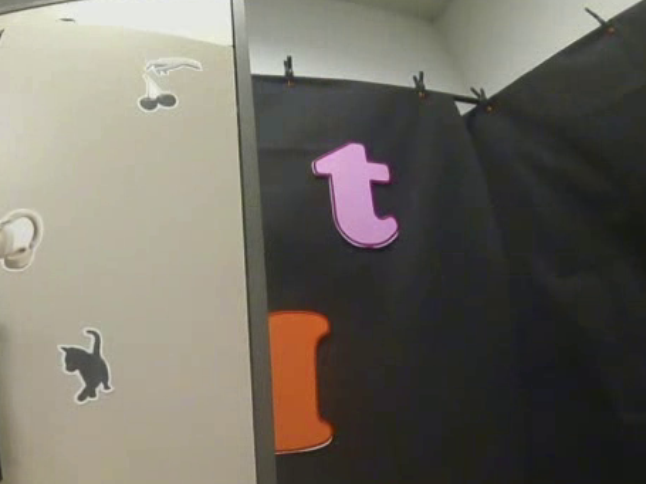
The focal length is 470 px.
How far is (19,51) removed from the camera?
433 millimetres

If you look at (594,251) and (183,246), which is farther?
(594,251)

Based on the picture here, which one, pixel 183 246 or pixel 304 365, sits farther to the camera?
pixel 304 365

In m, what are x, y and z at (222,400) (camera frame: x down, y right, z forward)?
(0.146, -0.080, 0.339)

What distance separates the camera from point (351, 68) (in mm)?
1768

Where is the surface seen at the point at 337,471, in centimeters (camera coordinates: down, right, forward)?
(50.3, 4.4, 78.4)

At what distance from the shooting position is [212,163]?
0.42 meters

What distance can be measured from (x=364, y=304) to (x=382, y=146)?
46.1cm

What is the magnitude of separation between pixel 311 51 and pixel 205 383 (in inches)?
69.01

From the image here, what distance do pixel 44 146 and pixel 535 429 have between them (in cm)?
110.8

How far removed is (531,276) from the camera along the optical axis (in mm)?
1028

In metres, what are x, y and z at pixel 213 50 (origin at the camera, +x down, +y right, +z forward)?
(-0.263, -0.115, 0.487)

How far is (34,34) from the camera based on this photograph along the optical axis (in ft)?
1.47

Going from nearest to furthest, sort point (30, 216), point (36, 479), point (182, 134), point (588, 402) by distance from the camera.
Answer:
1. point (36, 479)
2. point (30, 216)
3. point (182, 134)
4. point (588, 402)

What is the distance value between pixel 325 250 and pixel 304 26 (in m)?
1.42

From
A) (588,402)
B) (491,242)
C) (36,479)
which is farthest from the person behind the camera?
(491,242)

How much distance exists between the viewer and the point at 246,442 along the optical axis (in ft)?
1.09

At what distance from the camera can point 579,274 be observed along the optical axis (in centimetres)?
92.4

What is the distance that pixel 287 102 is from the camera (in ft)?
3.62

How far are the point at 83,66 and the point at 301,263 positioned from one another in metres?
0.60

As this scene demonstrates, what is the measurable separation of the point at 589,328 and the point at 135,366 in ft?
3.05

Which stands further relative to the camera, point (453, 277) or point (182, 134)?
point (453, 277)

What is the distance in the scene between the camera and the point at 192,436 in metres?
0.32
